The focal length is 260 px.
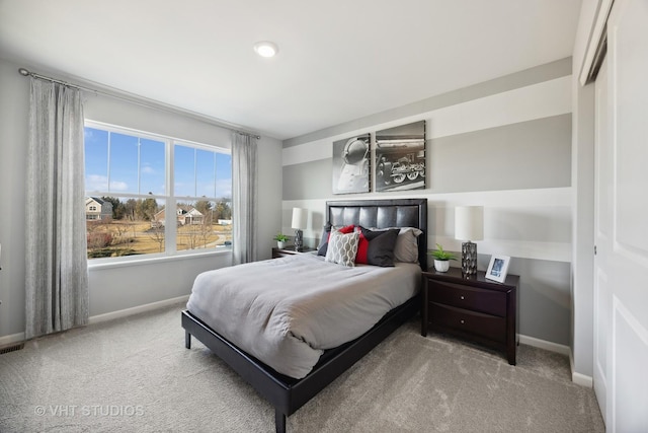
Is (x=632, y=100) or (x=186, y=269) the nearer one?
(x=632, y=100)

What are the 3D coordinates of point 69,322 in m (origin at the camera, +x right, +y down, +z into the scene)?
(-2.60, 1.09, 2.62)

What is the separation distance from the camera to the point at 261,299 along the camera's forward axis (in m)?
1.73

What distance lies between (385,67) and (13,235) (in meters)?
3.86

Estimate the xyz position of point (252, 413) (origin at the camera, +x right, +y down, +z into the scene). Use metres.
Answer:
(-0.45, 1.23, 1.60)

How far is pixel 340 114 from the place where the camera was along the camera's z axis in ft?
11.8

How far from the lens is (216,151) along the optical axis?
4.04m

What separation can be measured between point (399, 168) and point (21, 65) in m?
4.01

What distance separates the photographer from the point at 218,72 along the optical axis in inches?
100

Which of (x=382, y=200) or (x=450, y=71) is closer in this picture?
(x=450, y=71)

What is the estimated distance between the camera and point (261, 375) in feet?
5.13

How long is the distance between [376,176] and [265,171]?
6.76ft

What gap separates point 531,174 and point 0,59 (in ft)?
16.5

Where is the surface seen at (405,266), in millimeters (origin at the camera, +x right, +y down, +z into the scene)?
(863, 525, 2709)

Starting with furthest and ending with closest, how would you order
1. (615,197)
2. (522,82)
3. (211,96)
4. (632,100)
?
(211,96) > (522,82) > (615,197) > (632,100)

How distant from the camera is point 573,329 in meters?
2.01

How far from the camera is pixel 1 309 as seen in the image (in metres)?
2.36

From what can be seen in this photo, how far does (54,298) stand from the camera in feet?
8.39

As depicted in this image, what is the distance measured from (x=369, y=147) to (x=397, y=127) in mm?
471

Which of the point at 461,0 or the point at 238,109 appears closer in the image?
the point at 461,0

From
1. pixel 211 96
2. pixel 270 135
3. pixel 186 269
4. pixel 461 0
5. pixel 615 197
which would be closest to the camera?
pixel 615 197

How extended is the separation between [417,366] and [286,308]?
130 centimetres

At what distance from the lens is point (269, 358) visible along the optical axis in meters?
1.51
